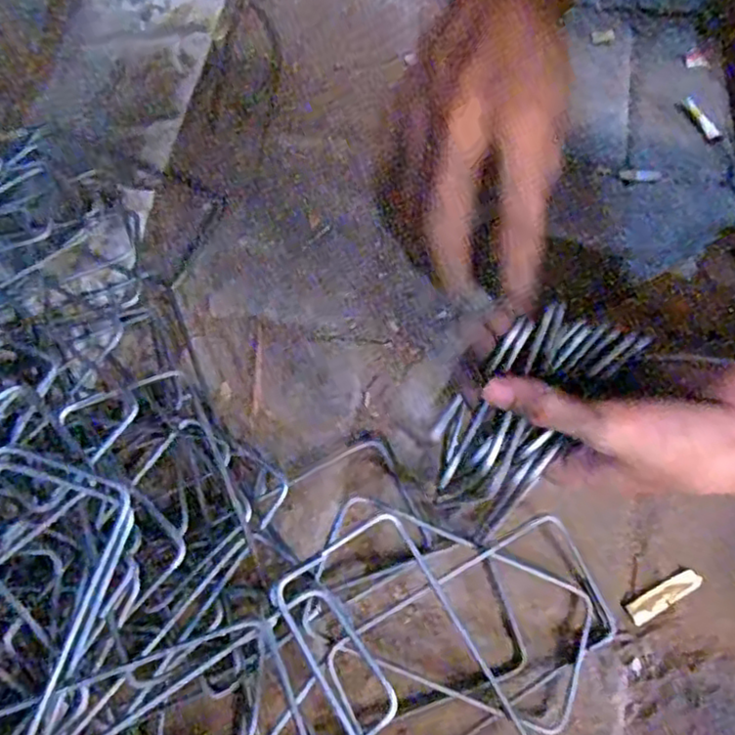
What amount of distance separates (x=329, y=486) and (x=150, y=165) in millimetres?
357

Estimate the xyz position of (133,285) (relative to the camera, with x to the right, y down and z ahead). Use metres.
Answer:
(-0.206, -0.072, 0.589)

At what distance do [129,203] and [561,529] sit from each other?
0.472 metres

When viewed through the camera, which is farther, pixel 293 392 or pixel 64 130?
pixel 64 130

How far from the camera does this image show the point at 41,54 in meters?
0.683

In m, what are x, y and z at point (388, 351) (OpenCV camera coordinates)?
(0.018, -0.014, 0.567)

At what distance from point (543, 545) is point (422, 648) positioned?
0.392 ft

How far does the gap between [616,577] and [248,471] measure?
0.952 feet

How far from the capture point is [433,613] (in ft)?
1.635

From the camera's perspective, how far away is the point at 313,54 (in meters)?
0.692

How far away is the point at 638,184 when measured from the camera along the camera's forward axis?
0.626 meters

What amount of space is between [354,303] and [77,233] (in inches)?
10.10

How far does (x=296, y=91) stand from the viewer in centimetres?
67.7

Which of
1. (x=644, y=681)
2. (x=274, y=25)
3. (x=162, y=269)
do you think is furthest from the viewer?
(x=274, y=25)

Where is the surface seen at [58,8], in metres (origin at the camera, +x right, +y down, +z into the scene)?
(-0.322, -0.374, 0.697)

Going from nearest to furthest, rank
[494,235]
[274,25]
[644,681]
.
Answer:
[494,235] → [644,681] → [274,25]

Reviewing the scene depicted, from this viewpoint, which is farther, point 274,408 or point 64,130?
point 64,130

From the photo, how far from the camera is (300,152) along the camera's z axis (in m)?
0.643

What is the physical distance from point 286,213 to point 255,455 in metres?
0.235

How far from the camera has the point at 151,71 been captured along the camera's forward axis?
0.686 m

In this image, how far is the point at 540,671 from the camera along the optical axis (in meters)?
0.477

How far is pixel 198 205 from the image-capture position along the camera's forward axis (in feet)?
2.052
